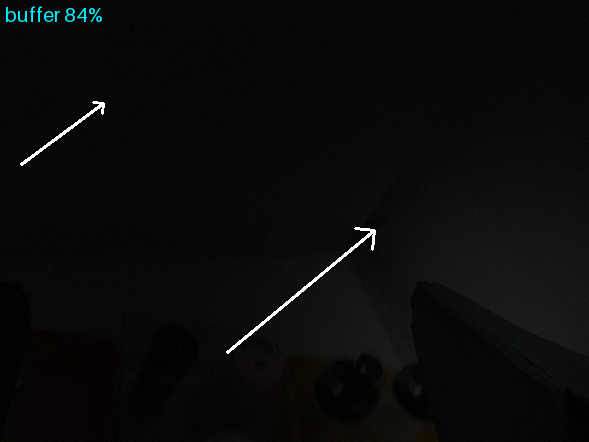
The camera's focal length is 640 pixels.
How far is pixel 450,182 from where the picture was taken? about 84.3 centimetres
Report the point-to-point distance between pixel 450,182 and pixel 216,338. about 38.0 centimetres
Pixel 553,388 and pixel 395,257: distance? about 83.0 centimetres
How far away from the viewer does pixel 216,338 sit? about 64.9 centimetres
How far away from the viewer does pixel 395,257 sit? about 90.9 centimetres
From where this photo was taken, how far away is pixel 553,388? about 8.6 centimetres
